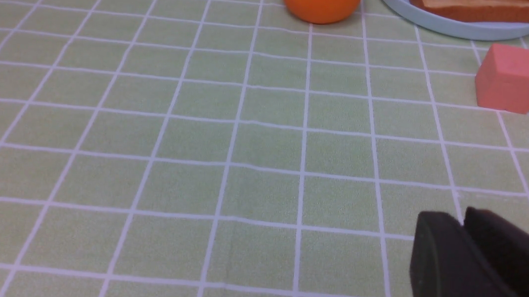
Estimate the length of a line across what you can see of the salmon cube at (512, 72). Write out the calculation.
Actual size ≈ 4.8 cm
Edge pixels: (506, 111), (516, 47)
Apparent size = √((516 - 506)² + (111 - 47)²) = 65 px
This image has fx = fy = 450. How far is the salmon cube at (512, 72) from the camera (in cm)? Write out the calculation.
Distance from the camera = focal length · actual size / apparent size = 450 · 4.8 / 65 = 33.2 cm
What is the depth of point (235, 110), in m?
0.317
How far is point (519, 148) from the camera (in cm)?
31.1
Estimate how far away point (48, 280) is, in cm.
22.4
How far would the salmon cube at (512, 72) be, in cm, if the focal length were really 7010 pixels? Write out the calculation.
Distance from the camera = focal length · actual size / apparent size = 7010 · 4.8 / 65 = 517.7 cm
